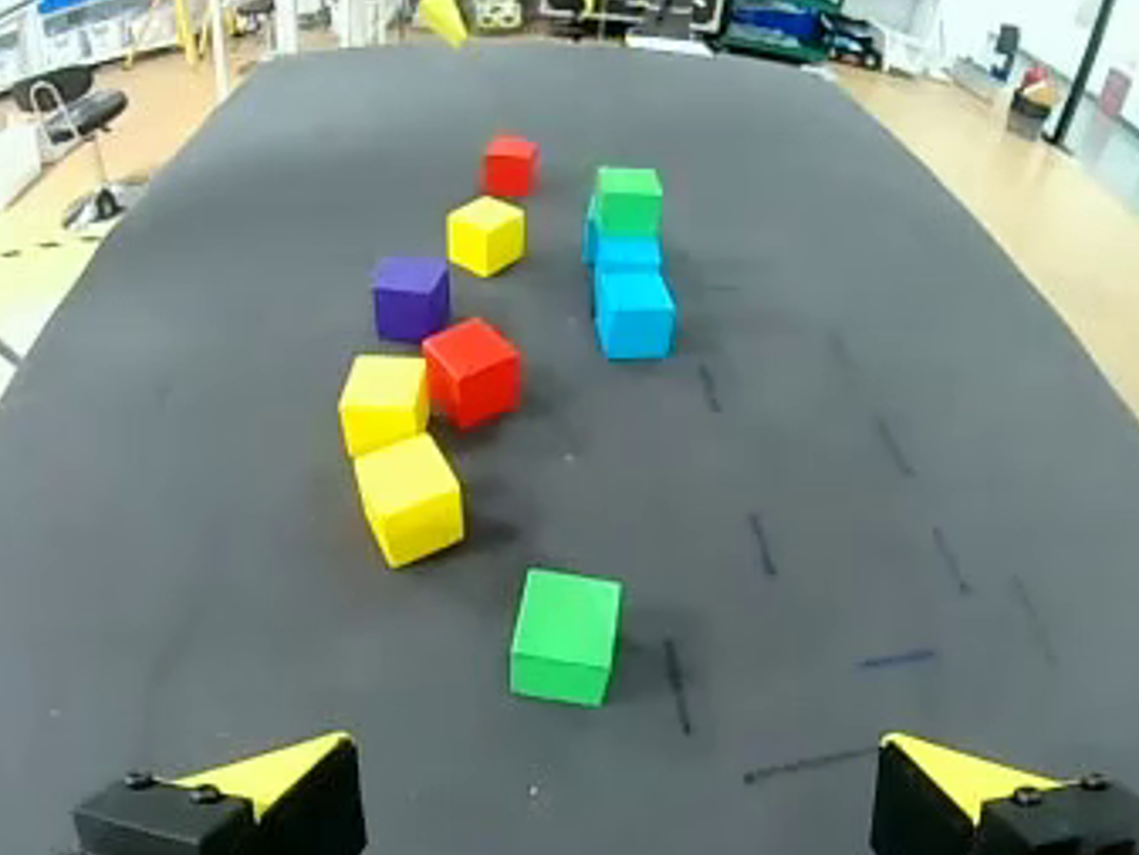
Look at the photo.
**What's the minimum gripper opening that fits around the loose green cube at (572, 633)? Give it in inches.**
around 1.2 in

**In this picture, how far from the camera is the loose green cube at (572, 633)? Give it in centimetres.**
around 20.7 cm

